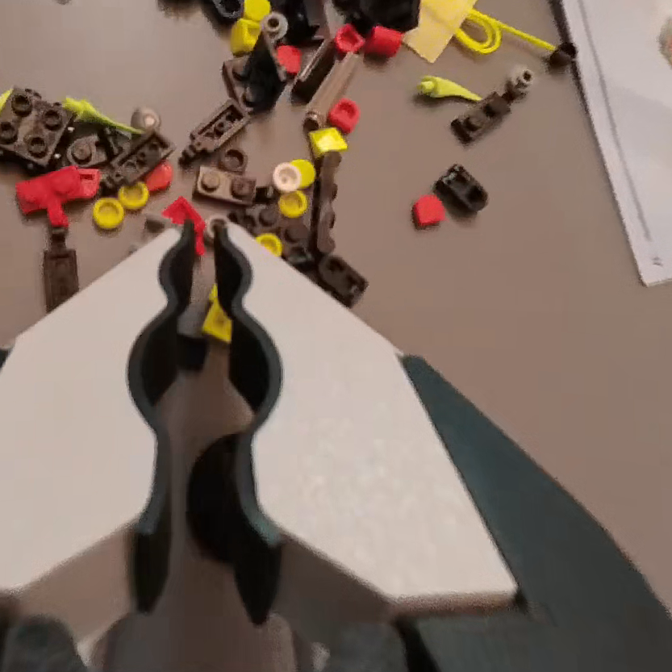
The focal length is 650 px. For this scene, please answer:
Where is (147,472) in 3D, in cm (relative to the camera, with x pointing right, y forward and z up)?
(-2.3, 7.5, -1.6)

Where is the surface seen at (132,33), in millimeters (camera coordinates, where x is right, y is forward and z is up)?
(-57, 166, 84)

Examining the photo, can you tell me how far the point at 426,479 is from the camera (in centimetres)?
8.0

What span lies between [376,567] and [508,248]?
0.477ft

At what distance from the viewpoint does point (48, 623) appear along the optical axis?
58 mm

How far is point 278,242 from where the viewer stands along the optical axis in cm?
17.1

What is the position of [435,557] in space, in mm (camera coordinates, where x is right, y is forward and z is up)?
(9, 72, -22)

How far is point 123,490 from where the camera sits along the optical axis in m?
0.072

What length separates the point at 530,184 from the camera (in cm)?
20.5

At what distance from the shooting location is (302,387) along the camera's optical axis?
90mm

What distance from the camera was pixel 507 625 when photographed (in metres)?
0.068

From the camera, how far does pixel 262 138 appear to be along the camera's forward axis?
176 millimetres

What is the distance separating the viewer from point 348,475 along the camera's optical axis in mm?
79
